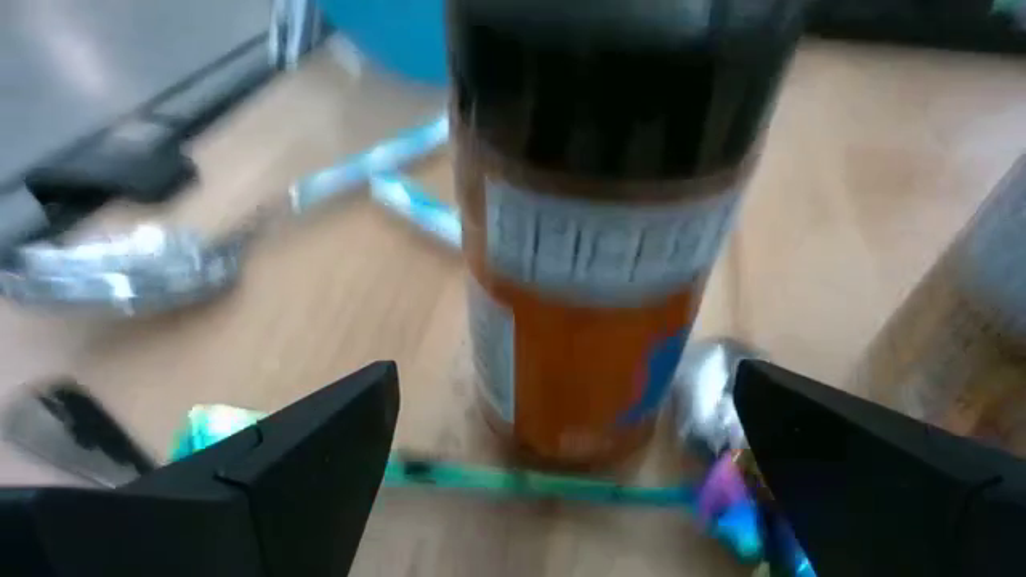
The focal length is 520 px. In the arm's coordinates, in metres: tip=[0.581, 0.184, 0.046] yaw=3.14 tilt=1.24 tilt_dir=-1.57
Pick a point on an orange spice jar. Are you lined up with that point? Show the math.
Orange spice jar: at (618, 241)
Going straight down, the gripper lands at: (559, 447)
Offset right in the image: about 0.003 m
Offset up in the image: about -0.019 m (measured parallel to the ground, though from here the point appears above the landing spot)
Image right, in the arm's axes = (cos(yaw), sin(yaw)) = (cos(3.14), sin(3.14)) = (-1.000, 0.002)
Image up, in the arm's axes = (-sin(yaw), cos(yaw)) = (-0.002, -1.000)
Move = offset right * image right + offset up * image up = 0.003 * (-1.000, 0.002) + (-0.019) * (-0.002, -1.000) = (-0.003, 0.019) m
Goal = tip + move = (0.581, 0.184) + (-0.003, 0.019) = (0.578, 0.203) m
Distance to move = sqrt((-0.003)^2 + 0.019^2) = 0.019 m
Lined up (within 0.02 m)? 0.019 < 0.02, so yes
